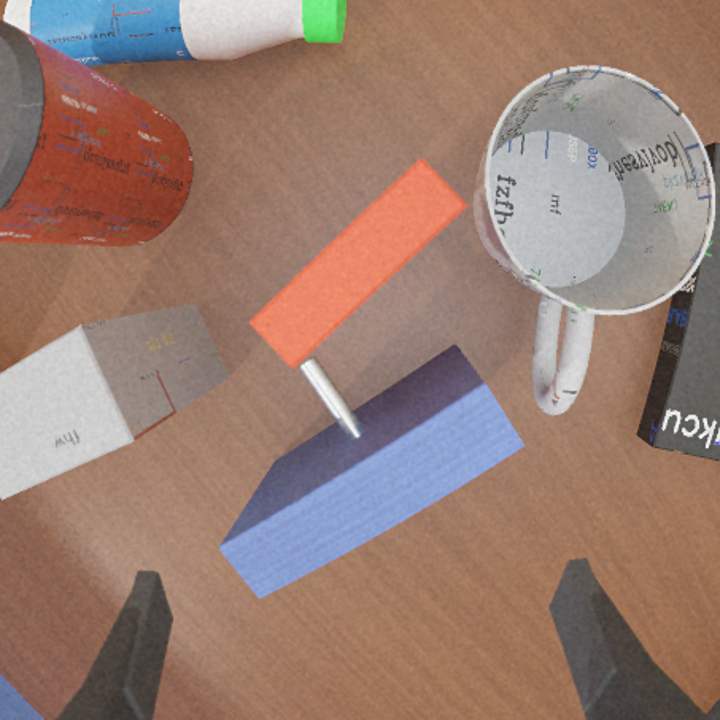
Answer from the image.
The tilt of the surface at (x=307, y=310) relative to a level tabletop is 0°.
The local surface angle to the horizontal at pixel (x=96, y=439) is 0°.
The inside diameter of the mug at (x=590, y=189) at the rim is 3 inches.
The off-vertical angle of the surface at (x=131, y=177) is 0°.
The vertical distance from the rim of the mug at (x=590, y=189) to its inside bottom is 3 inches.
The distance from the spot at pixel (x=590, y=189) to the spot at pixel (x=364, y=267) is 6 inches.
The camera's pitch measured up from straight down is 10°.
